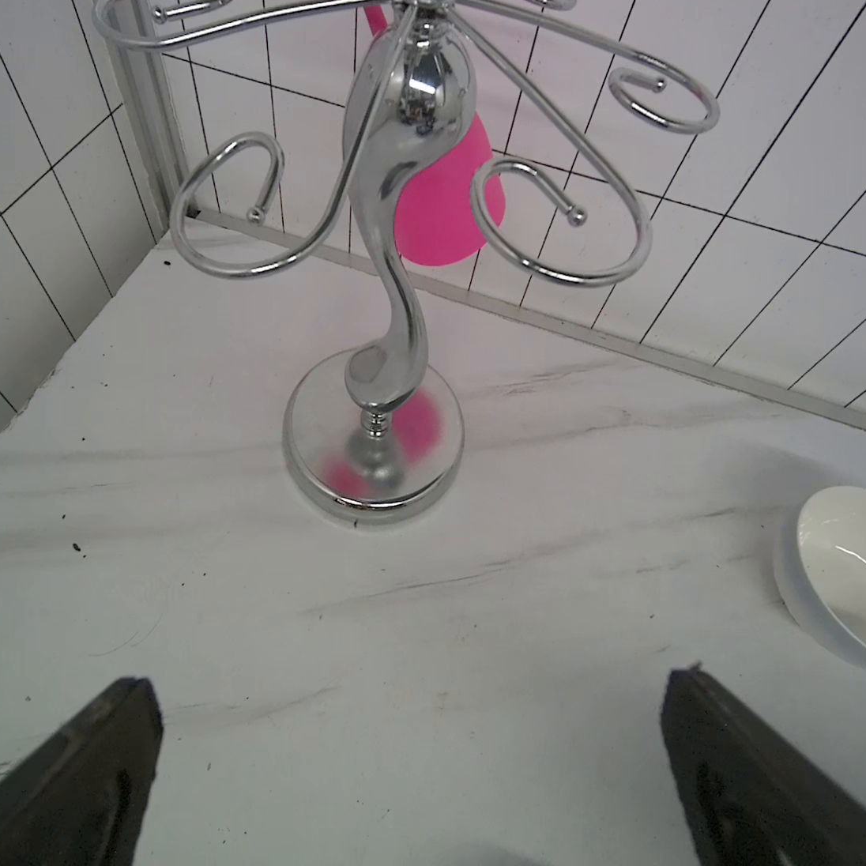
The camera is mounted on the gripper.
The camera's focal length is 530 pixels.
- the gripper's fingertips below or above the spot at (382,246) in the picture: below
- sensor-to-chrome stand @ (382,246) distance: 27.8 centimetres
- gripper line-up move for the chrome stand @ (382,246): 0.4 centimetres left; 2.7 centimetres up
